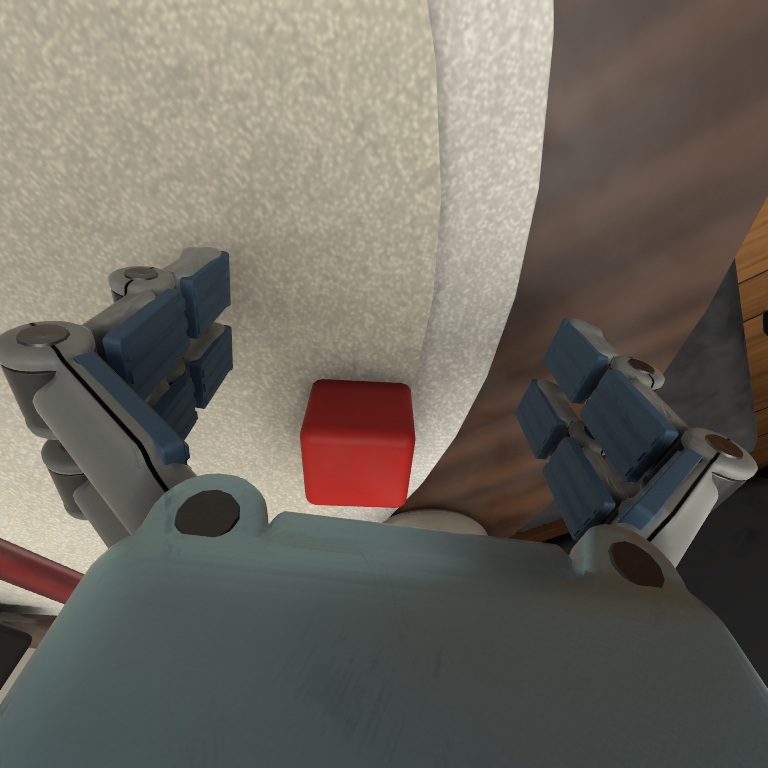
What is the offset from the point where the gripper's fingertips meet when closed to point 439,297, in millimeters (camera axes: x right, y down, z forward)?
(23, -24, 28)

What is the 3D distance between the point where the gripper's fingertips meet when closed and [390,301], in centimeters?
3.1

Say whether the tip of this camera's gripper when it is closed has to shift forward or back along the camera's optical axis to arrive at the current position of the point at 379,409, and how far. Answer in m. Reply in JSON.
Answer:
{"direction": "forward", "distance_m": 0.030}

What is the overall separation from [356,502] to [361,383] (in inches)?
2.33

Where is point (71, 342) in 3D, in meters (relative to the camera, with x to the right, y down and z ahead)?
(-0.059, -0.008, 0.073)

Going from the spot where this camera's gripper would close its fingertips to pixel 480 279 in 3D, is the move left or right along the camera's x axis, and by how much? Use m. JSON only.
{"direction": "right", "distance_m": 0.041}

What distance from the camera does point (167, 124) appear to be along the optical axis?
13.2 centimetres

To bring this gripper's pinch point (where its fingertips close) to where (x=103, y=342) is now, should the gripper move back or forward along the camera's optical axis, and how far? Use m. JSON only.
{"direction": "back", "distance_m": 0.071}

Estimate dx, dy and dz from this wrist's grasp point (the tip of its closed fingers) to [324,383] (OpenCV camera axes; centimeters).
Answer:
(-3.3, 1.6, 4.4)

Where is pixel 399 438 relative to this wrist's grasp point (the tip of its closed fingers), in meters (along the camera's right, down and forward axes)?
(0.004, 0.040, 0.018)

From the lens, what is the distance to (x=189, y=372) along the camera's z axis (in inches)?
4.87

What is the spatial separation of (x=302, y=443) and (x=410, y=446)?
48 millimetres

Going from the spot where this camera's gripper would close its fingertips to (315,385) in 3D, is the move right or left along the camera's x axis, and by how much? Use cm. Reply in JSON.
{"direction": "left", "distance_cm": 3.7}

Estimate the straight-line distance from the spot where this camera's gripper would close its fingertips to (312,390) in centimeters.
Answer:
6.0

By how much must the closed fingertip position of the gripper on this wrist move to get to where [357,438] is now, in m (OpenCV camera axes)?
(-0.014, 0.040, 0.017)

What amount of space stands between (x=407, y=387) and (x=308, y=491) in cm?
7.1

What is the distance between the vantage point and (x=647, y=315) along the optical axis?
186 mm

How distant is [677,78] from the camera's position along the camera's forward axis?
0.13m

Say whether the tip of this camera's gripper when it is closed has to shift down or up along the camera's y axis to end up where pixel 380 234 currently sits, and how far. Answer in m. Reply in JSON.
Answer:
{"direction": "up", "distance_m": 0.044}

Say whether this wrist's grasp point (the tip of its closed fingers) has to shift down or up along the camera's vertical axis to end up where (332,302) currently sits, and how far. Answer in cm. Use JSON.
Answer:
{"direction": "up", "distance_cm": 2.1}
